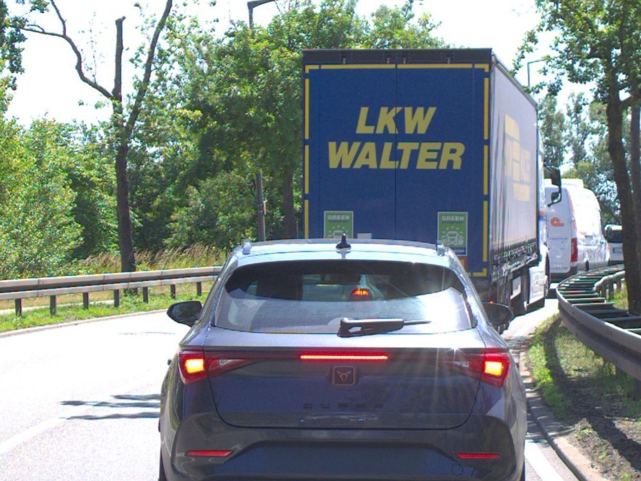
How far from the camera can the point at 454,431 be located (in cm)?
877

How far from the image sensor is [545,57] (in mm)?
29500

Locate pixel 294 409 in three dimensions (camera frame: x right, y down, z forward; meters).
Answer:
(-0.11, 0.72, 8.84)

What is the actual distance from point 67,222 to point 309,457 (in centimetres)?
4608

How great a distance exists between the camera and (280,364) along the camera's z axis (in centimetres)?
890

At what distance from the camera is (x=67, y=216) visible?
52.9 metres

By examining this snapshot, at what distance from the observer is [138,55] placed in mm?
43678

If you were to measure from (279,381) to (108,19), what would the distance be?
34.4m

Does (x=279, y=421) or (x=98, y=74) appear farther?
(x=98, y=74)

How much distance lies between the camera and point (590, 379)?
61.7 ft

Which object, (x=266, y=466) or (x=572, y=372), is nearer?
(x=266, y=466)

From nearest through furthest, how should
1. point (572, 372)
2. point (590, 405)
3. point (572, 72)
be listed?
point (590, 405) → point (572, 372) → point (572, 72)

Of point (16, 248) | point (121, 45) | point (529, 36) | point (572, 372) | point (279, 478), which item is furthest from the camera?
point (16, 248)

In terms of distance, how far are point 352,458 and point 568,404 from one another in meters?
7.91

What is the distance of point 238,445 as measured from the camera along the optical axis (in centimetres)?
883

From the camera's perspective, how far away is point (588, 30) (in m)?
29.4

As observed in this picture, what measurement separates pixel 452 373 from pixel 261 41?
44667 mm

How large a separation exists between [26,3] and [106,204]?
30.8 m

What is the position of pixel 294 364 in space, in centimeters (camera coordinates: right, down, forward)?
(-11, 53, 889)

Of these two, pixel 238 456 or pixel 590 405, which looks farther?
pixel 590 405

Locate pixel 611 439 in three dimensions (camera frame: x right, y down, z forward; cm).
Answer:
(192, 131, 1364)

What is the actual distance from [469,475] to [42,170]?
128 ft

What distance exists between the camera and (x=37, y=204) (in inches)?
1969
